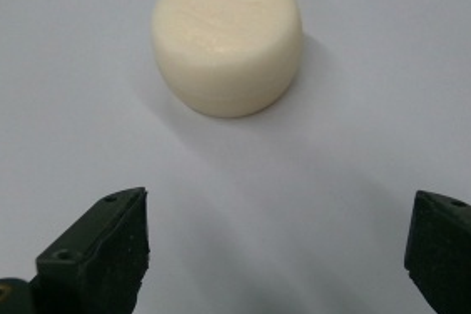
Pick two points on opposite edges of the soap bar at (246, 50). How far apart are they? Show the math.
Physical size ≈ 6.0 cm
Edge pixels: (154, 50), (301, 50)
Size in the image = 301 - 154 = 147 px
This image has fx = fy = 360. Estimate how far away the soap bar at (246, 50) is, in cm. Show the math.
Distance from the camera = focal length × physical size / size in the image = 360 × 6.0 / 147 = 14.7 cm
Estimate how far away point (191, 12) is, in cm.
14.7
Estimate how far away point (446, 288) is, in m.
0.079
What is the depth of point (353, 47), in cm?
17.4
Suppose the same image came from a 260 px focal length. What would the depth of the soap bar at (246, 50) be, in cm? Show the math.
Distance from the camera = focal length × physical size / size in the image = 260 × 6.0 / 147 = 10.6 cm
